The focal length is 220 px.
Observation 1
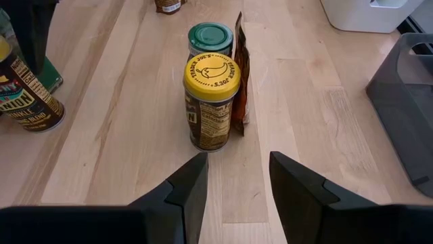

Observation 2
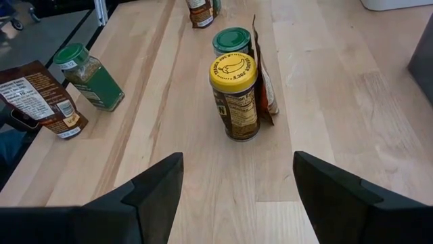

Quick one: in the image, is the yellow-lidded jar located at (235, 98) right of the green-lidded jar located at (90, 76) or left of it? right
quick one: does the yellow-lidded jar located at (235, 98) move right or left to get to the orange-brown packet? left
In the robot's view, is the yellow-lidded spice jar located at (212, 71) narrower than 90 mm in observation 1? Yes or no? Yes
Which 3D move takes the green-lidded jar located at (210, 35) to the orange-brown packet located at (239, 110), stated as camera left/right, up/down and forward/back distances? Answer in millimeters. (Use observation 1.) 30 right / 74 down / 9 forward
